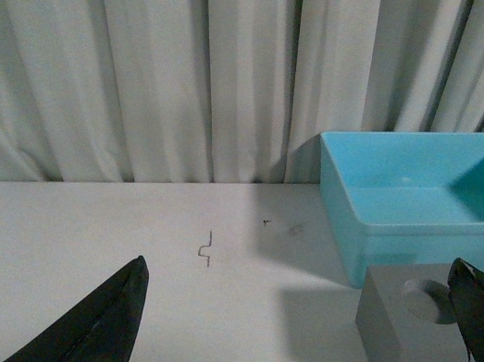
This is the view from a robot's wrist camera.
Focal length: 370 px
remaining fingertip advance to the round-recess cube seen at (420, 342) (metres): 0.107
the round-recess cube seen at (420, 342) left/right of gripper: right
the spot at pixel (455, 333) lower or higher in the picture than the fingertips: lower
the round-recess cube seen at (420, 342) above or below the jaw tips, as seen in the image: below
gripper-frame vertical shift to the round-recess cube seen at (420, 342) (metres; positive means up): -0.178
